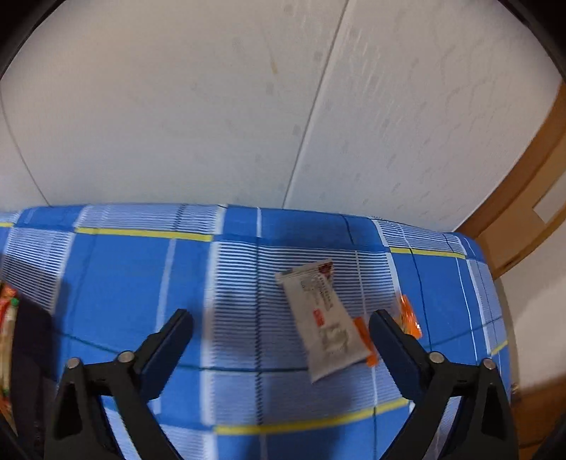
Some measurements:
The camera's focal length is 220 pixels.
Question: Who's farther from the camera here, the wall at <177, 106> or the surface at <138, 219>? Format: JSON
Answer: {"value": "surface at <138, 219>"}

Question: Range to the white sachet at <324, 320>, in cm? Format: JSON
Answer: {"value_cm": 15.8}

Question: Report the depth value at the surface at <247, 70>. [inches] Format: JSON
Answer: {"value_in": 5.1}

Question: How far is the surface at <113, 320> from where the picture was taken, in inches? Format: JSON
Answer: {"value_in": 5.2}

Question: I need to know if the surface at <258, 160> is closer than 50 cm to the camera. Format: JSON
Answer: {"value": true}

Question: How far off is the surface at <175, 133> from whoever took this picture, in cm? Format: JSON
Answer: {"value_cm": 17.2}

